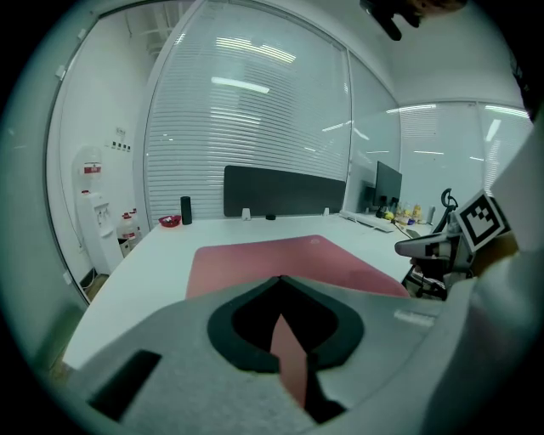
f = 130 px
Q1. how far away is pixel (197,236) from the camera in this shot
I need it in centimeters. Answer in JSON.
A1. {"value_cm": 40.4}

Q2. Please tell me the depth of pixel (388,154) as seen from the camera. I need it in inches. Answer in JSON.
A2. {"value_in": 42.2}

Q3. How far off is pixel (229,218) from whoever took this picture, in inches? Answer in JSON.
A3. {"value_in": 23.9}

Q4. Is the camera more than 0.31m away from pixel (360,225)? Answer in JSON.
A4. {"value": true}

